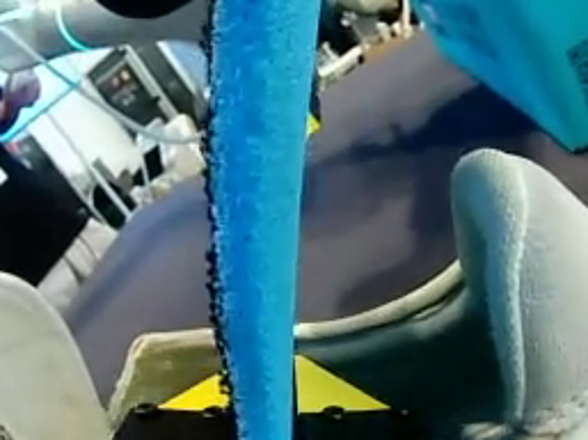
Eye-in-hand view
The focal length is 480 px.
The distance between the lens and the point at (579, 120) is 23.8 centimeters.
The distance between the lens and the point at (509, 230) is 7.3 centimeters.
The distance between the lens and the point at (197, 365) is 12.5 centimeters.
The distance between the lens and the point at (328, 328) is 12.4 centimeters.
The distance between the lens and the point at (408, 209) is 33.0 centimeters.
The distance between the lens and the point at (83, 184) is 322.9 centimeters.
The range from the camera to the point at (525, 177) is 7.5 centimeters.
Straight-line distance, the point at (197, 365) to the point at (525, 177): 9.4 centimeters.
